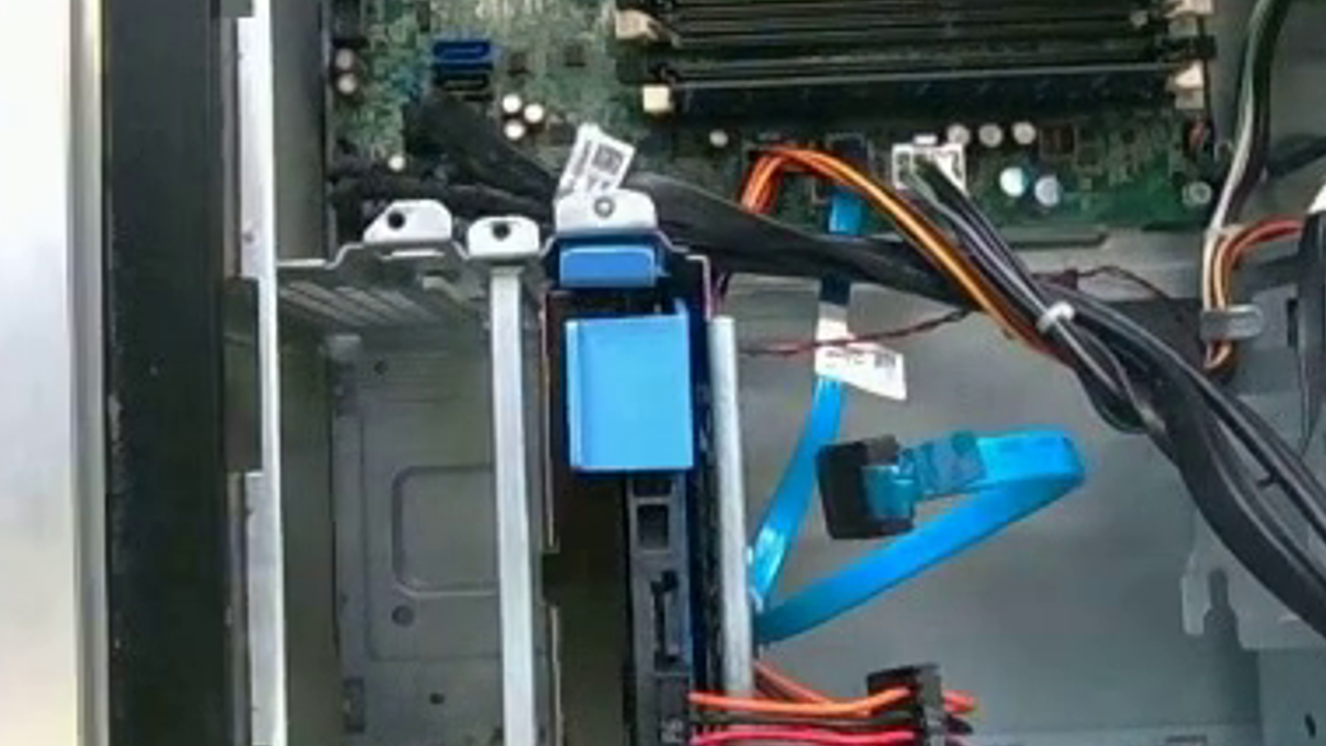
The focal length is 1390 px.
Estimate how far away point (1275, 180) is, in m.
0.388
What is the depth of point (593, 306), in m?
0.243
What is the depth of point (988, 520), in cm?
27.4
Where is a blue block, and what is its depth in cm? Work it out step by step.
Position in the image: (628, 365)
Edge pixels: (631, 316), (631, 471)
Span in pixels = 471 - 316 = 155 px
Actual span ≈ 2.6 cm
Depth = focal length · actual span / span in pixels = 1390 · 2.6 / 155 = 23.3 cm
